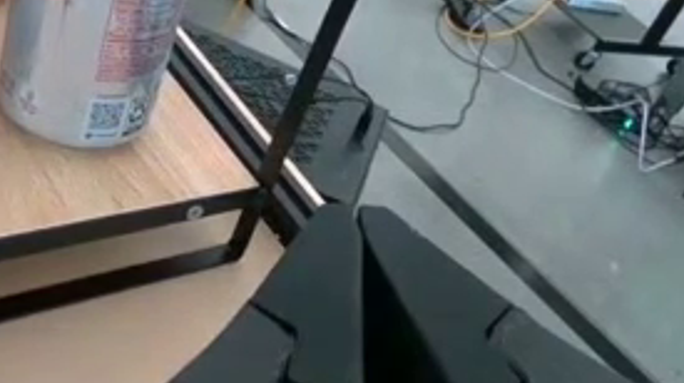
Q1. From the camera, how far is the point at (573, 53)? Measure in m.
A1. 3.380

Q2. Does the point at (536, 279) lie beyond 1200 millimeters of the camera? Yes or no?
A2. yes

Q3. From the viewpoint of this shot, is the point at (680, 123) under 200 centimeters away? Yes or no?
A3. no

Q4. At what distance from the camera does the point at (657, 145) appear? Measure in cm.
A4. 293.4

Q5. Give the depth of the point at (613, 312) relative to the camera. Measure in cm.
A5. 214.0

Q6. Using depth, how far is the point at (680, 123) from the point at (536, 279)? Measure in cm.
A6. 122.0

